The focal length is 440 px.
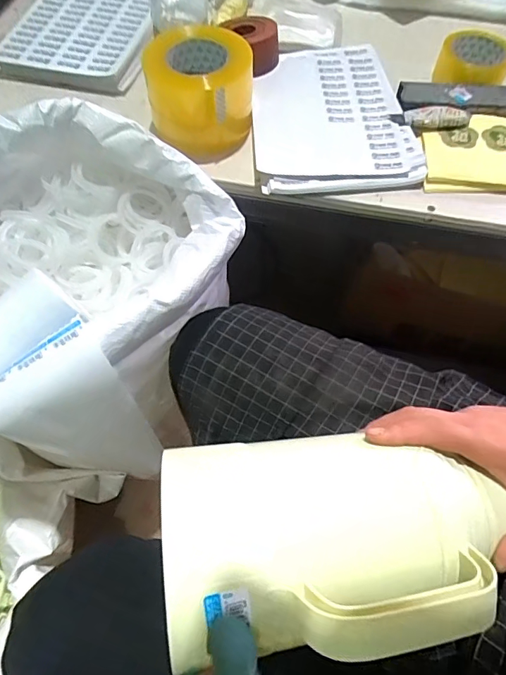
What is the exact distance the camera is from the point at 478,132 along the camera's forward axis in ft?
1.989

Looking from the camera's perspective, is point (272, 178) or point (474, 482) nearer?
point (474, 482)

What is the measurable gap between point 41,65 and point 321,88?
16.89 inches

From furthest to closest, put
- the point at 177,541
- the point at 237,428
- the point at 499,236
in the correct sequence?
1. the point at 499,236
2. the point at 237,428
3. the point at 177,541

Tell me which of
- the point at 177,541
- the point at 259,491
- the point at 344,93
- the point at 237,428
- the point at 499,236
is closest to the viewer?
the point at 177,541

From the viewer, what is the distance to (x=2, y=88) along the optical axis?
69.7 centimetres

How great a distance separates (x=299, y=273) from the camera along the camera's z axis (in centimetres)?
113.7

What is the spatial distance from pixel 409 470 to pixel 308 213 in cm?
39.6

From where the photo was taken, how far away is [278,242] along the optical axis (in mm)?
1025

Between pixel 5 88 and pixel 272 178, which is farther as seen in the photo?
pixel 5 88

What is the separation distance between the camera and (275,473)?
0.313 meters

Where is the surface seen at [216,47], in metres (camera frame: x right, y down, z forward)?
(-0.049, -0.390, 0.589)

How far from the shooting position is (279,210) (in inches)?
23.76

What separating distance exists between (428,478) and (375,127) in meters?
0.496

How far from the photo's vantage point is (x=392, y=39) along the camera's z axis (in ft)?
2.588

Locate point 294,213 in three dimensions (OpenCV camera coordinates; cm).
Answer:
(5.8, -17.1, 60.6)

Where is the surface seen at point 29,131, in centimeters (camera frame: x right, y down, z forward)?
(-26.1, -24.1, 51.4)

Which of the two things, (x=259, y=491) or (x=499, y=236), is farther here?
(x=499, y=236)

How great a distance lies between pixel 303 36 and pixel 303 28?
1.3 centimetres

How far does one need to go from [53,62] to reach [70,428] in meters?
0.584

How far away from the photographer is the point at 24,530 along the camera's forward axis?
59.3 centimetres

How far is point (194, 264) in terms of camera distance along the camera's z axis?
0.464 metres
